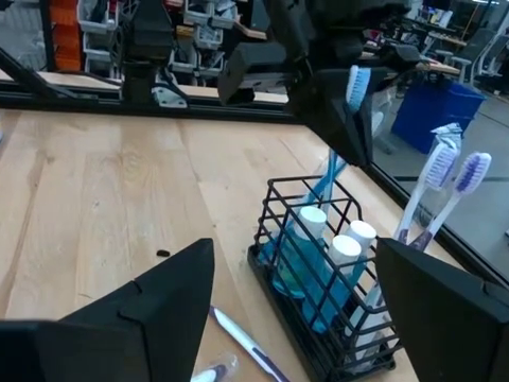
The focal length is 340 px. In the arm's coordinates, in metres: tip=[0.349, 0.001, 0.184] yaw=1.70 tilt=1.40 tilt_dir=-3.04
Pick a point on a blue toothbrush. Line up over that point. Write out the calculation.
Blue toothbrush: pixel (329, 175)
Where the gripper would land: below the picture
Error right in the picture ≈ 0.066 m
Error up in the picture ≈ 0.203 m
Picture right, in the arm's axes = (cos(yaw), sin(yaw)) = (cos(1.70), sin(1.70)) = (-0.129, 0.992)
Picture up, in the arm's axes = (-sin(yaw), cos(yaw)) = (-0.992, -0.129)
Move = error right × picture right + error up × picture up = 0.066 × (-0.129, 0.992) + 0.203 × (-0.992, -0.129) = (-0.210, 0.039) m
Goal = tip + move = (0.349, 0.001) + (-0.210, 0.039) = (0.139, 0.040) m
Length of the move = √((-0.210)² + 0.039²) = 0.214 m
Lined up before moving (within 0.02 m)? 0.214 ≥ 0.02, so no
